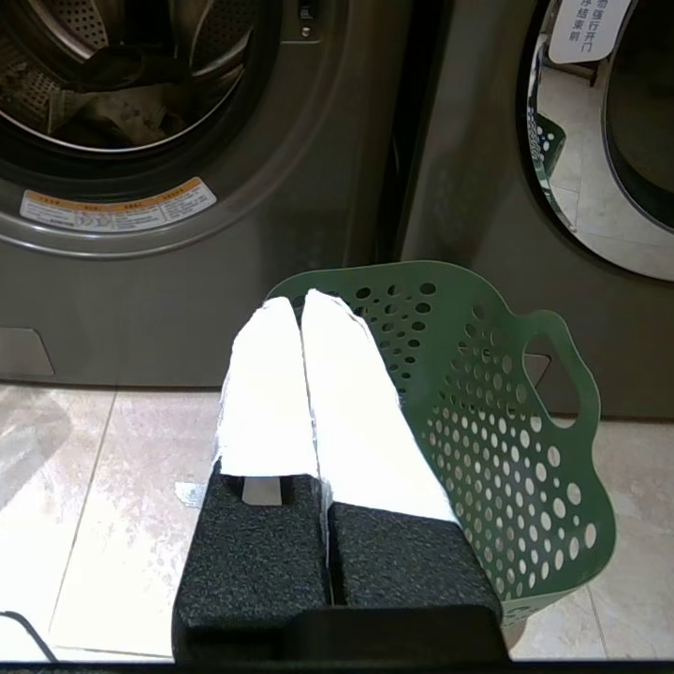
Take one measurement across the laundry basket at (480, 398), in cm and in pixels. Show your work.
Actual span ≈ 38.3 cm
Edges: (386, 265), (602, 569)
Span in pixels = √((602 - 386)² + (569 - 265)²) = 373 px
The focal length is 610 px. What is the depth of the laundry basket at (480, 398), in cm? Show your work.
Depth = focal length × actual span / span in pixels = 610 × 38.3 / 373 = 62.6 cm
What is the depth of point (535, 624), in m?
0.742
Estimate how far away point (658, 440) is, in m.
0.921
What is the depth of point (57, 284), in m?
0.811
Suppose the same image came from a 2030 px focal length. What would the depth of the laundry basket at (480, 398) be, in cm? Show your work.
Depth = focal length × actual span / span in pixels = 2030 × 38.3 / 373 = 208.4 cm
